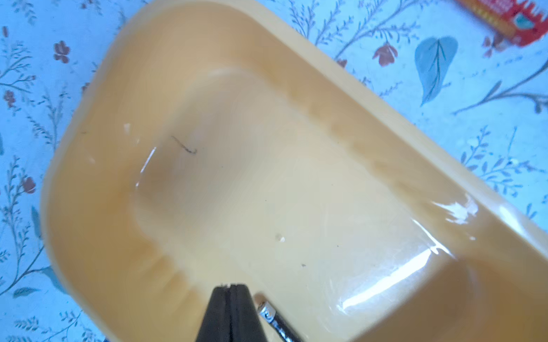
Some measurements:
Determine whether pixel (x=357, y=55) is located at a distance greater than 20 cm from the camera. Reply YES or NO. NO.
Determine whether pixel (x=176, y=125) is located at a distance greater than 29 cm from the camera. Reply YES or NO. NO.
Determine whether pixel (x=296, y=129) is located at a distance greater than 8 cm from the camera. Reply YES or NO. YES.
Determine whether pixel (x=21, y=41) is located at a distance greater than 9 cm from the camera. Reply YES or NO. YES.
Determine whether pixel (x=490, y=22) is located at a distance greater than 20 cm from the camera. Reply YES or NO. NO.
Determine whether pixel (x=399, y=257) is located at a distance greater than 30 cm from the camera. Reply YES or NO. NO.
